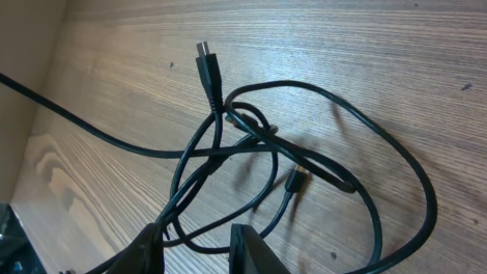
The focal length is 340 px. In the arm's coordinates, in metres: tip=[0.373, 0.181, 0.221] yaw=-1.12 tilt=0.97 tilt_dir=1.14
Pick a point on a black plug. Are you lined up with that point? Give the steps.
Black plug: pixel (297, 177)
Where the gripper would land if lowered straight down: (403, 220)
Offset right in the image ≈ -0.085 m
Offset up in the image ≈ 0.037 m
Image right, in the arm's axes = (cos(yaw), sin(yaw)) = (cos(-1.12), sin(-1.12)) = (0.436, -0.900)
Image up, in the arm's axes = (-sin(yaw), cos(yaw)) = (0.900, 0.436)
Move = offset right × image right + offset up × image up = -0.085 × (0.436, -0.900) + 0.037 × (0.900, 0.436) = (-0.004, 0.093) m
New position = tip + move = (0.373, 0.181) + (-0.004, 0.093) = (0.369, 0.274) m
Distance to move = √((-0.004)² + 0.093²) = 0.093 m
Lined up (within 0.02 m)? 0.093 ≥ 0.02, so no
